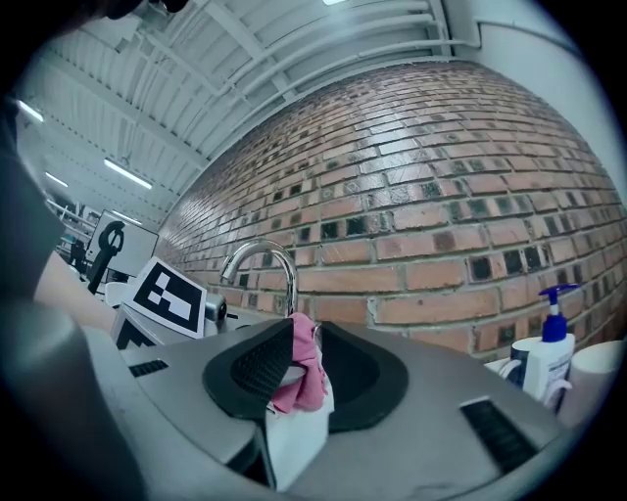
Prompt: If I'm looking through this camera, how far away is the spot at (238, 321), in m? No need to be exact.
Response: I'd say 0.16 meters.

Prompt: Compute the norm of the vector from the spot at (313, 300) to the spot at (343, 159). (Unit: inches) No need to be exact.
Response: The distance is about 17 inches.

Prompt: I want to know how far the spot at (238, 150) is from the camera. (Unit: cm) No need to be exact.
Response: Roughly 110 centimeters.

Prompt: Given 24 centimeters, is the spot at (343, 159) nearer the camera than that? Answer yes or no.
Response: no

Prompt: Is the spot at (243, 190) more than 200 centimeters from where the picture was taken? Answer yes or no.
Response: no

